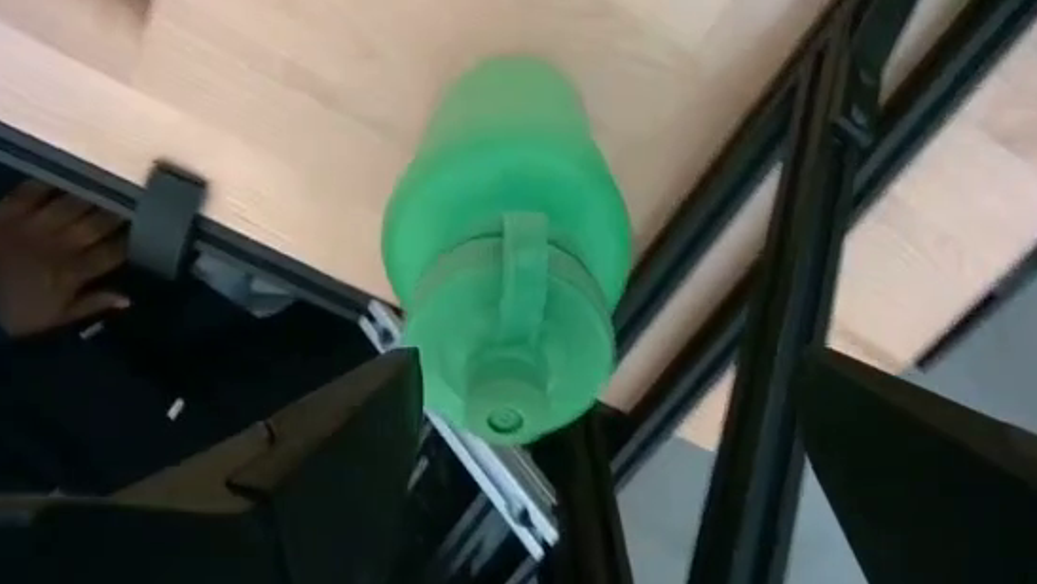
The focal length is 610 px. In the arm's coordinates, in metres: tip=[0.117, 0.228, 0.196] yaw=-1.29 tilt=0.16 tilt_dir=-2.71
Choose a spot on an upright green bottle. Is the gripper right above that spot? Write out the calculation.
Upright green bottle: at (503, 245)
Spot straight below the gripper: (593, 297)
Gap right in the picture ≈ -0.019 m
Gap up in the picture ≈ 0.012 m
Picture right, in the arm's axes = (cos(yaw), sin(yaw)) = (cos(-1.29), sin(-1.29)) = (0.277, -0.961)
Picture up, in the arm's axes = (-sin(yaw), cos(yaw)) = (0.961, 0.277)
Move = gap right × picture right + gap up × picture up = -0.019 × (0.277, -0.961) + 0.012 × (0.961, 0.277) = (0.006, 0.022) m
New position = tip + move = (0.117, 0.228) + (0.006, 0.022) = (0.123, 0.250) m
Length of the move = √(0.006² + 0.022²) = 0.023 m
Lined up (within 0.02 m)? 0.023 ≥ 0.02, so no
